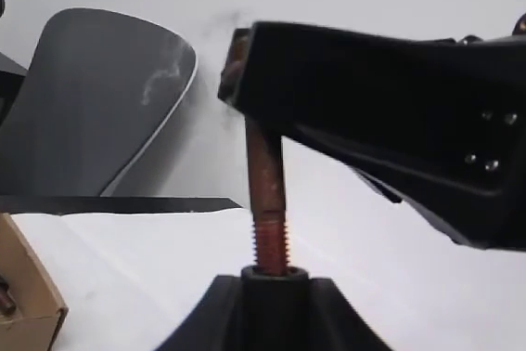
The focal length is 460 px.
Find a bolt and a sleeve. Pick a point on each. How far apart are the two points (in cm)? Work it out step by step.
Bolt: at (266, 195), depth ~ 11.1 cm
Sleeve: at (274, 344), depth ~ 10.7 cm
Gap across the image ~ 3.5 cm
Depth gap = 11.1 - 10.7 = 0.4 cm
Distance = sqrt(gap across the image**2 + depth gap**2) = sqrt(3.5**2 + 0.4**2) = 3.5 cm
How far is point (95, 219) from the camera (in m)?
0.557
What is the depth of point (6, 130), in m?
1.072
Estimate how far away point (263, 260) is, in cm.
11.3
